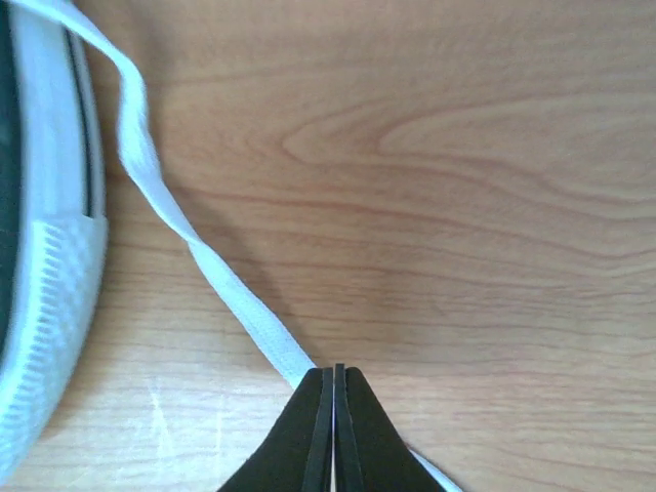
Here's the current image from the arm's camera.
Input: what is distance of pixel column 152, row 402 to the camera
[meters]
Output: ~0.119 meters
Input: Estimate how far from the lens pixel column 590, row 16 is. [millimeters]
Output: ~108 millimeters
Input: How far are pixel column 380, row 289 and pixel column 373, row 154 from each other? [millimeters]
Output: ~38 millimeters
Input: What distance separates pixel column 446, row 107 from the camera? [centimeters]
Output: ~11.1 centimeters
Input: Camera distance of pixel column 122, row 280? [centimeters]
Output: ~11.5 centimeters
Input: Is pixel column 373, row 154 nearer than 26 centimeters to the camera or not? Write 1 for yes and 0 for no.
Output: 1
